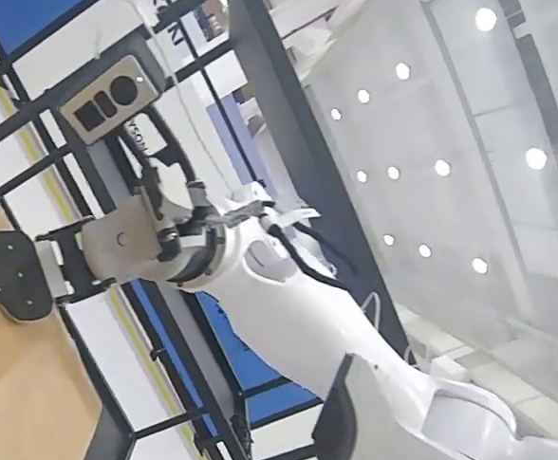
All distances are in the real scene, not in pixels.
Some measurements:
Euclidean pixel (132, 434)–pixel (10, 73) - 256.0 centimetres
spatial distance pixel (251, 266) to pixel (438, 451) - 24.1 centimetres
farther object (pixel (132, 434) | pixel (251, 266)) - pixel (132, 434)
